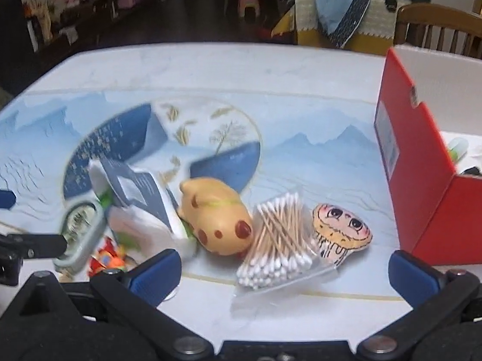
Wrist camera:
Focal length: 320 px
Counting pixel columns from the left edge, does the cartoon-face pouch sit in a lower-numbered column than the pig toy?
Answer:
no
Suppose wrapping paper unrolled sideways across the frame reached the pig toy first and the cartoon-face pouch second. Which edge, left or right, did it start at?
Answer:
left
